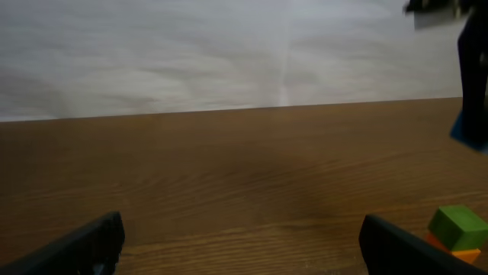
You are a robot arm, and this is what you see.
Do you know how far the fingertips are from the green cube near 458,228?

About 23 cm

